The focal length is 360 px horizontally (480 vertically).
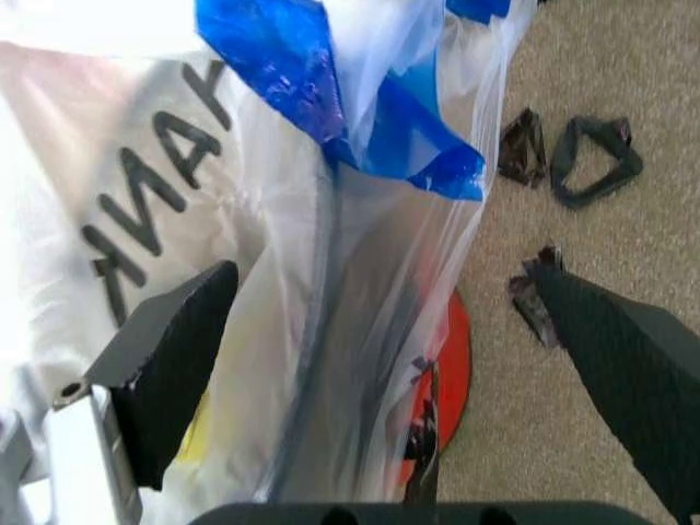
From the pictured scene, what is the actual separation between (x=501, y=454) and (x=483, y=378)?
4.9 cm

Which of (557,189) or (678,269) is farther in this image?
(557,189)

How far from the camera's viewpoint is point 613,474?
0.261 meters

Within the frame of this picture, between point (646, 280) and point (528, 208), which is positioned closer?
point (646, 280)

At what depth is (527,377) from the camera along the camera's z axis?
30.4cm

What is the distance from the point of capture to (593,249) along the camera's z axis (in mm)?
297

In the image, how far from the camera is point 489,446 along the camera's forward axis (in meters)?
0.310

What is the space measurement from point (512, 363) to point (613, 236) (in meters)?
0.113

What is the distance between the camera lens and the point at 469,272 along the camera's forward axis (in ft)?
1.149

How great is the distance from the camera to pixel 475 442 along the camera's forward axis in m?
0.318

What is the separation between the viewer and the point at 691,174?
268 mm

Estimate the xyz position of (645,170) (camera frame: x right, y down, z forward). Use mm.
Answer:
(244, -59, 285)

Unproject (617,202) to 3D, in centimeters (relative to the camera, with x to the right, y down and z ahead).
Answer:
(22.7, -4.0, 29.3)

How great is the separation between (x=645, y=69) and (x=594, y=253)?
124mm

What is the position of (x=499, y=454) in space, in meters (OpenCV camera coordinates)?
(0.133, 0.122, 0.305)

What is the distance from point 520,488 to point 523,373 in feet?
0.232

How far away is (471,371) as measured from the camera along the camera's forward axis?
334 mm

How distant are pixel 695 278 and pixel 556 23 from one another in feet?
0.682

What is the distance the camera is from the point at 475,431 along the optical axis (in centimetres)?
31.9

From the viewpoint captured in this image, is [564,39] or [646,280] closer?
[646,280]

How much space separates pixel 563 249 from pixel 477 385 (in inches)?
4.65
